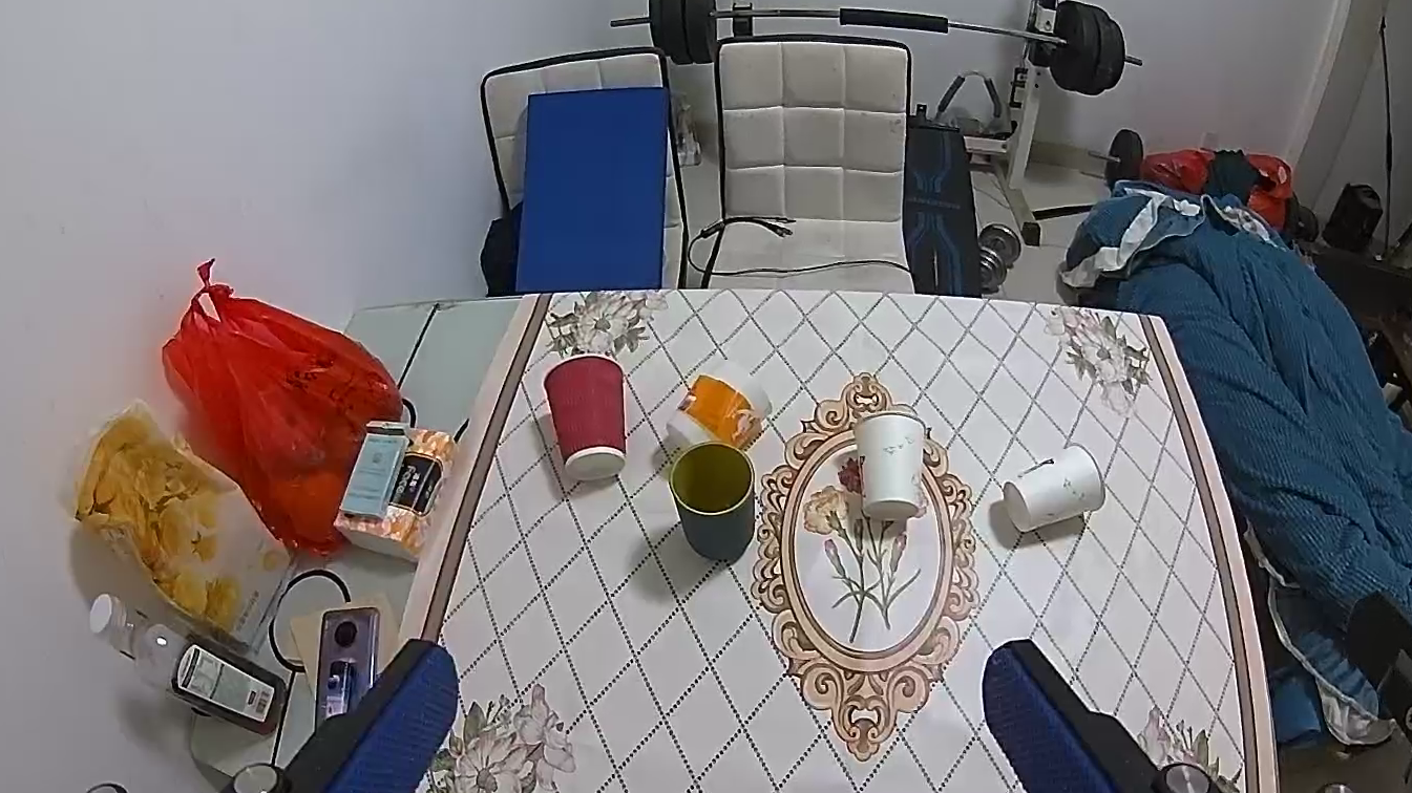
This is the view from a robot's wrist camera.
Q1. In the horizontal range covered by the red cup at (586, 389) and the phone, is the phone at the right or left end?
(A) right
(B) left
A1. (B) left

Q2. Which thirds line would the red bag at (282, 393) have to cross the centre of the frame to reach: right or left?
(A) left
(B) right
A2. (B) right

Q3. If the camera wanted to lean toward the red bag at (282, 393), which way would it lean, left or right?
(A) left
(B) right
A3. (A) left

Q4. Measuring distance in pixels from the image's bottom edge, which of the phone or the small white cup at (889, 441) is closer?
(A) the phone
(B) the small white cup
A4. (A) the phone

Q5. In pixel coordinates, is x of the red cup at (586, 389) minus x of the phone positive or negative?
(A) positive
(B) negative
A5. (A) positive

